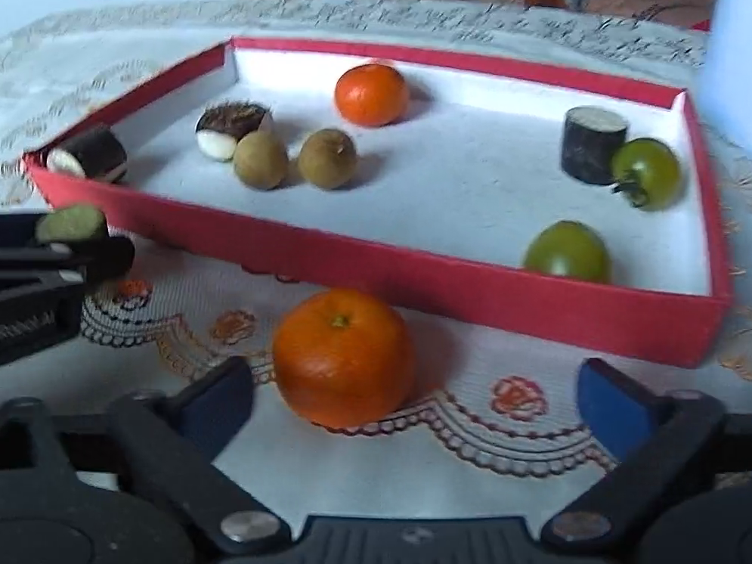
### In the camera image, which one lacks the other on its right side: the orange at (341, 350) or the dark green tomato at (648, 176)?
the dark green tomato

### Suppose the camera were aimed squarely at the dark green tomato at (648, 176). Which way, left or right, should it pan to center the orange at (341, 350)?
left

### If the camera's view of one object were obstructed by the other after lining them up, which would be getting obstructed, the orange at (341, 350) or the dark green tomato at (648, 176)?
the dark green tomato

